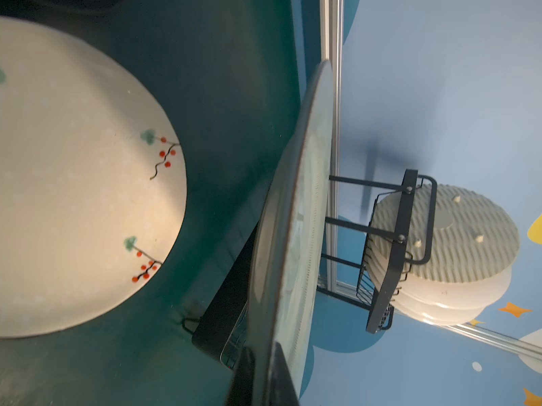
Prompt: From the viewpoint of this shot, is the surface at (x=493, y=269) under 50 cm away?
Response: Yes.

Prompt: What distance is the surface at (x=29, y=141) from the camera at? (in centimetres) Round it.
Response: 14

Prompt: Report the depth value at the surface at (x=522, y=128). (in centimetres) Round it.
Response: 41

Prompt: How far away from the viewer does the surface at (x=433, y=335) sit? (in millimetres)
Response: 823

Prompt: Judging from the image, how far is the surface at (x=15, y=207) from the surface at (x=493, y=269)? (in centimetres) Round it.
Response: 48

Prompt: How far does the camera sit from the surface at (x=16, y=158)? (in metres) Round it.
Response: 0.14

